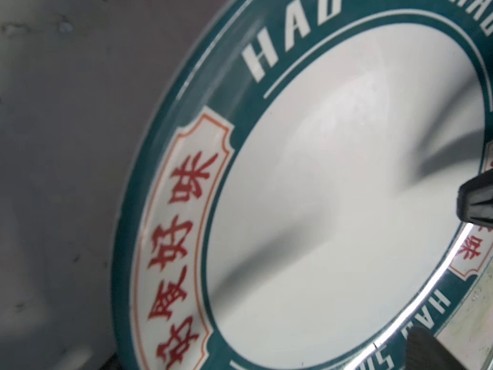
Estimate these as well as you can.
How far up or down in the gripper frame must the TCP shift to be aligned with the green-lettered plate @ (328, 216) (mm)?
16 mm up

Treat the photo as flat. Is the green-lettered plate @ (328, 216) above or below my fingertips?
above

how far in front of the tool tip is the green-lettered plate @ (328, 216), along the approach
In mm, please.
30 mm

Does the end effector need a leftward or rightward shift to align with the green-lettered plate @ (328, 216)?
right

